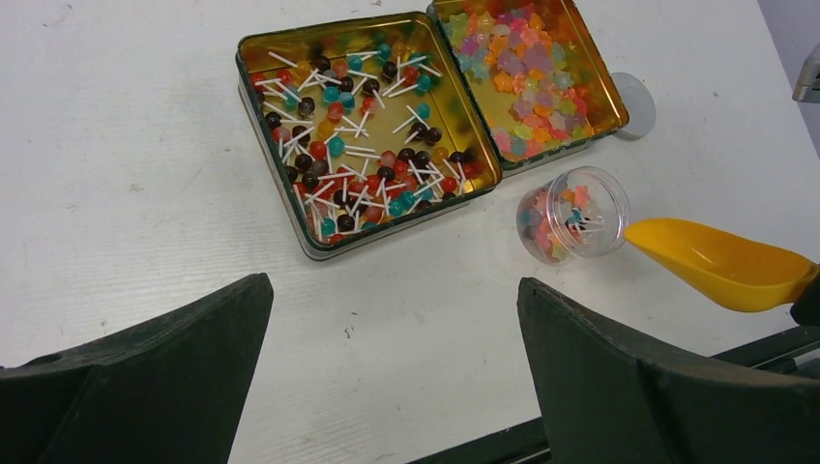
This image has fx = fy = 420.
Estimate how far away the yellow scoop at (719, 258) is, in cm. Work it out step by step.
Physical span: about 5.1 cm
Edge pixels: (708, 297), (727, 233)
Span in pixels = sqrt((727 - 708)^2 + (297 - 233)^2) = 67 px
Distance from the camera = focal length * physical span / span in pixels = 420 * 5.1 / 67 = 32.0 cm
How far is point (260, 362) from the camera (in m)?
0.307
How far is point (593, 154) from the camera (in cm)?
46.5
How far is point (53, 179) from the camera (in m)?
0.289
